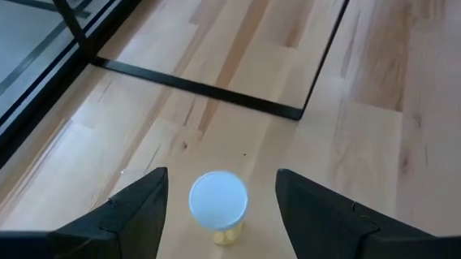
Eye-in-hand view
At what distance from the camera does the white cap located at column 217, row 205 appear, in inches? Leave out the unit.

4.5

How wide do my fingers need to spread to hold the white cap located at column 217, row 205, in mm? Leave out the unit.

25

